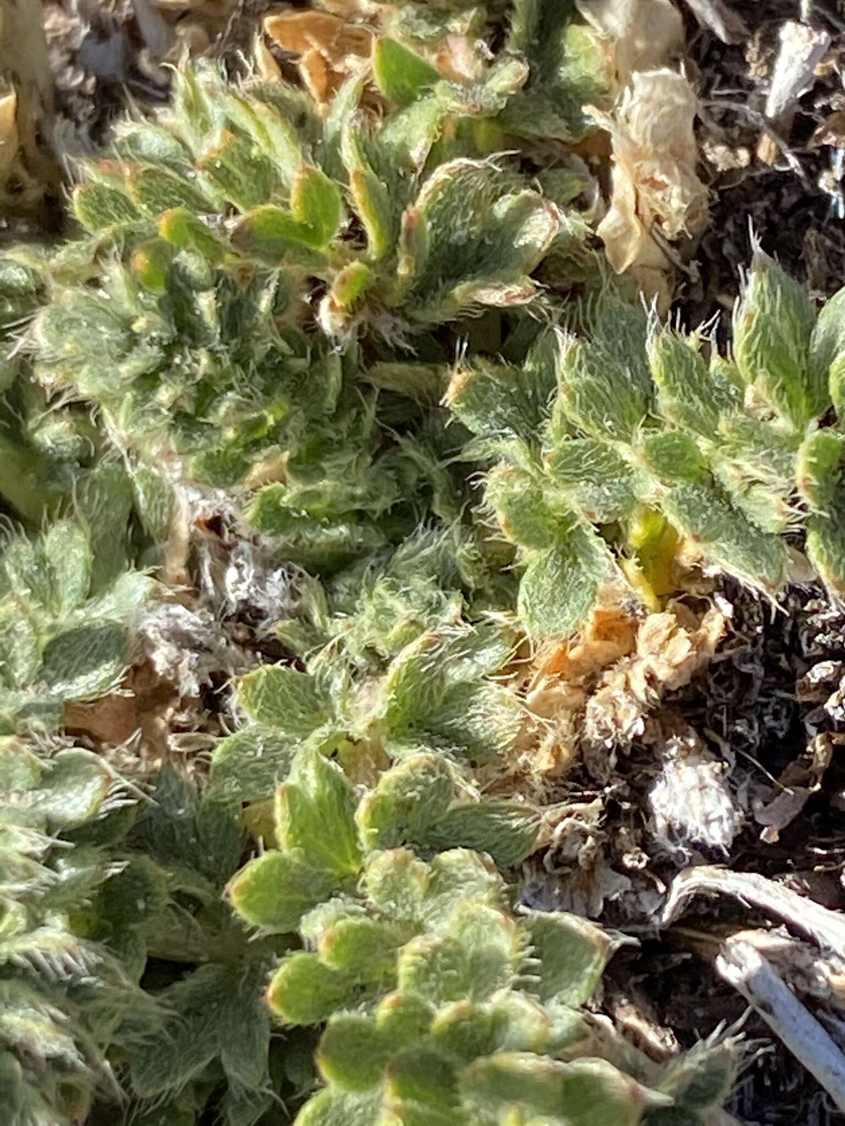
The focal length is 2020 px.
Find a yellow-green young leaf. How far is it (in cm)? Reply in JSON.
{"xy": [777, 342], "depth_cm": 8.0}
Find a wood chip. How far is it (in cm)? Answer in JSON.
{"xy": [794, 65], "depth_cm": 9.2}
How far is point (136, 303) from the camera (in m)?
0.085
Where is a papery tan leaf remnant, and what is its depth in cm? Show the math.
Position in the image: (652, 178)
Edge pixels: (648, 297), (657, 70)
Size in pixels = √((657 - 648)² + (297 - 70)²) = 227 px
Physical size ≈ 1.0 cm
Depth = focal length × physical size / size in pixels = 2020 × 1.0 / 227 = 8.9 cm
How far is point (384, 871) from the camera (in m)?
0.079
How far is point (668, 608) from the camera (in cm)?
8.7
